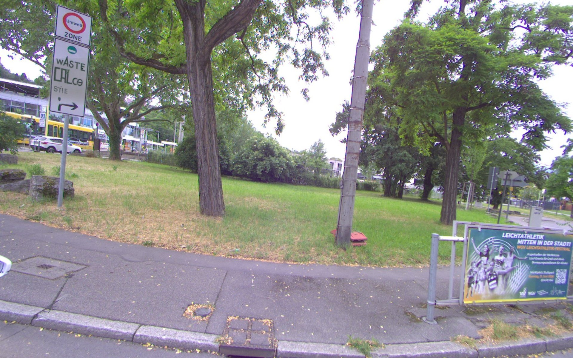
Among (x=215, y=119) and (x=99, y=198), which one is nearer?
(x=215, y=119)

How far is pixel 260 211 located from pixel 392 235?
3.80 metres

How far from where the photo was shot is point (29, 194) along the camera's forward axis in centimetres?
657

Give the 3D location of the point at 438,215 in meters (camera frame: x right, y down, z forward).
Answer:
(7.03, 1.28, 13.75)

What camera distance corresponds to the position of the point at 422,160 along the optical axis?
87.3 ft

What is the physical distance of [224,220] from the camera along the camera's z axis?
22.3ft

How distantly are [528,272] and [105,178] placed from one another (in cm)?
1348

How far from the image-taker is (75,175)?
11295 millimetres

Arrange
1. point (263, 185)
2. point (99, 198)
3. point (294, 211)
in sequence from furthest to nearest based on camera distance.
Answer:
point (263, 185), point (294, 211), point (99, 198)

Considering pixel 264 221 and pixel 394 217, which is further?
pixel 394 217

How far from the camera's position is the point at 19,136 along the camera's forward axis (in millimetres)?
14873

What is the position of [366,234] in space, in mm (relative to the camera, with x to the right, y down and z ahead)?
(1733, 1022, 6510)

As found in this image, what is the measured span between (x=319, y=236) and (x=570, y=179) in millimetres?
56870

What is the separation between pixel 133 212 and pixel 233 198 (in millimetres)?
4823

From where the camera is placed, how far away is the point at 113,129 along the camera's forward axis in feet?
76.7

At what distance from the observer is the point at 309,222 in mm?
7853

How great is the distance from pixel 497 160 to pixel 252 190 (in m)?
23.3

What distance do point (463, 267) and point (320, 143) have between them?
67.6m

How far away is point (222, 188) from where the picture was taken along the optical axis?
23.7ft

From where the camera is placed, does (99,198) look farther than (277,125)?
No

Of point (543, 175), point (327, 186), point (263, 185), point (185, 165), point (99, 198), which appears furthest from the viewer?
point (543, 175)

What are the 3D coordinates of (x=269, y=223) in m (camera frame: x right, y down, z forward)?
(-0.45, 0.86, 7.10)

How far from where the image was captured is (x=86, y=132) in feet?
133
